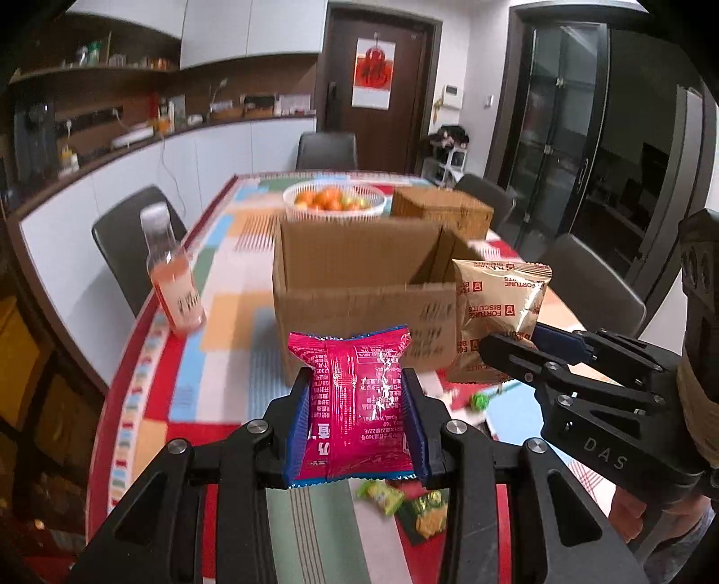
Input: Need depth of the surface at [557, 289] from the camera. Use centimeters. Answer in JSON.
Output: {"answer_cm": 61.8}
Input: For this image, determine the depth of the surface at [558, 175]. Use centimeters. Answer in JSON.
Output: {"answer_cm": 120.0}
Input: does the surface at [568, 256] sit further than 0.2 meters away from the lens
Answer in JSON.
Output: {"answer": true}
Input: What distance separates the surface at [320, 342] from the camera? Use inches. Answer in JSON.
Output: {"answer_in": 4.7}
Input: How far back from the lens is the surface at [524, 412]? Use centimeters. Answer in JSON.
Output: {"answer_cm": 31.0}
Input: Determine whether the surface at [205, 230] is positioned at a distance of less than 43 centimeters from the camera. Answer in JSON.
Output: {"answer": false}
